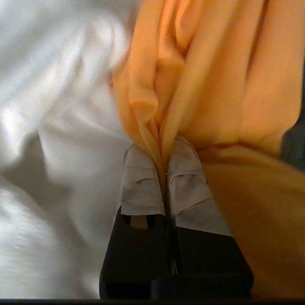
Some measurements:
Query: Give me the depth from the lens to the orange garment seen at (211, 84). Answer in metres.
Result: Maybe 0.129 metres.
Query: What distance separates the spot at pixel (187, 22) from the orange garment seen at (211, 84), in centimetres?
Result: It's about 3.0 centimetres.
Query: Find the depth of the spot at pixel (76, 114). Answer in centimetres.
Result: Roughly 13.2 centimetres.
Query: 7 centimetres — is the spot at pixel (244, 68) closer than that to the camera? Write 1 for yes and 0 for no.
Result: 0
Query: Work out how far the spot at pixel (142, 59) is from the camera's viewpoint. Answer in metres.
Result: It's about 0.121 metres away.
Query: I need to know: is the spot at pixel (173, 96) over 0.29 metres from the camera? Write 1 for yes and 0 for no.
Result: 0
